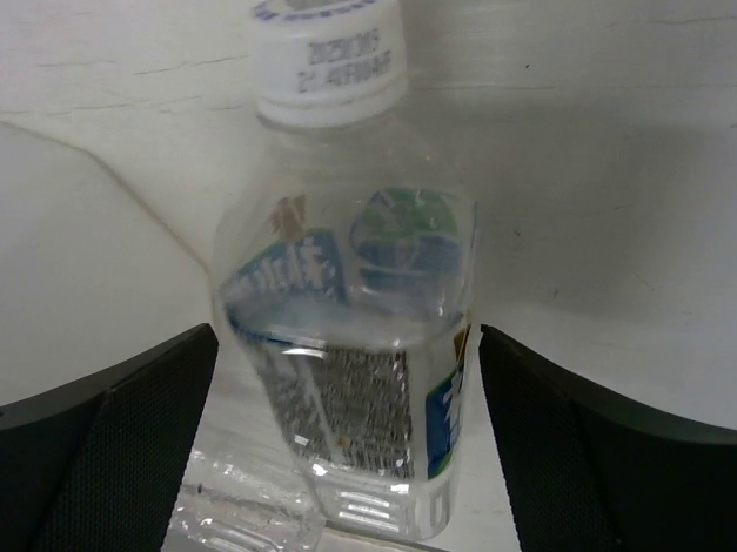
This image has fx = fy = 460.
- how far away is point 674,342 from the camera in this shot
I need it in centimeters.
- Point 674,342 has a depth from the camera of 16 centimeters.
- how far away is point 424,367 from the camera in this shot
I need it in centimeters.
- Point 424,367 has a depth from the camera of 11 centimeters.
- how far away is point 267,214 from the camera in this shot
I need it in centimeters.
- Point 267,214 has a depth from the camera of 16 centimeters.
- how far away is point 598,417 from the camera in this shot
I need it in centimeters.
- Point 598,417 has a depth from the camera of 8 centimeters.
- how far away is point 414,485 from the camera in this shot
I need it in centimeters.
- Point 414,485 has a depth from the camera of 14 centimeters.
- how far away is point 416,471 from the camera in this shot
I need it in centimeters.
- Point 416,471 has a depth from the camera of 14 centimeters.
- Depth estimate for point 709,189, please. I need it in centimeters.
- Point 709,189 lies at roughly 12 centimeters from the camera.
